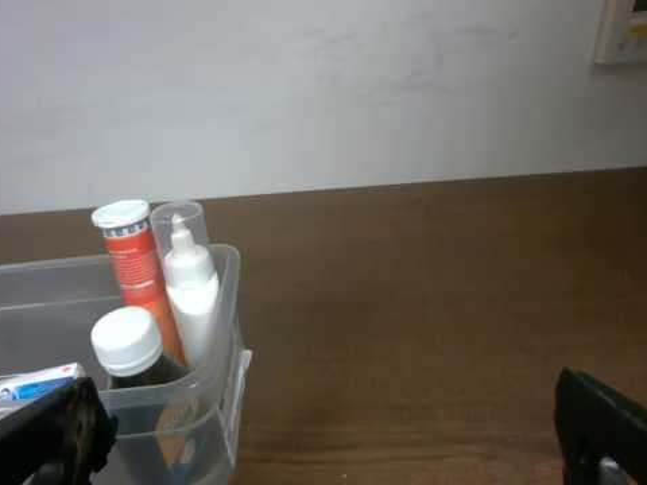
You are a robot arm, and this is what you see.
Distance of the white cap at [127, 336] from the gripper fingertips?
=> Approximately 14.9cm.
distance left right from fingers to the bottle at [189, 270]?
=> 7.2cm left.
From this vantage point, how far off is the bottle at [189, 270]?
=> Approximately 25.6cm.
